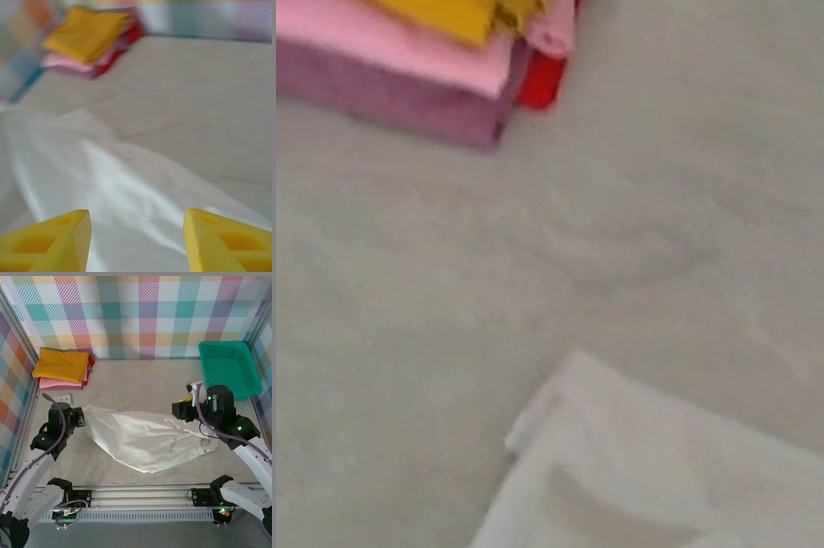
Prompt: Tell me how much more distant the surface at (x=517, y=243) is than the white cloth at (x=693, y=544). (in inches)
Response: 3.1

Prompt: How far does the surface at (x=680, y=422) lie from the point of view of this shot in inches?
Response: 12.4

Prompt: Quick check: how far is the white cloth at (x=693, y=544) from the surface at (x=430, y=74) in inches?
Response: 8.0

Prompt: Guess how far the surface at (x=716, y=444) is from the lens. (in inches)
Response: 12.2

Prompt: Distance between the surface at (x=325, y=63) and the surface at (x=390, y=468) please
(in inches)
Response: 6.6

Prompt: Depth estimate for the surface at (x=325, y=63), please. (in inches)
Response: 14.4

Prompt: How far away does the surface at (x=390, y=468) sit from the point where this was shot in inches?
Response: 11.7

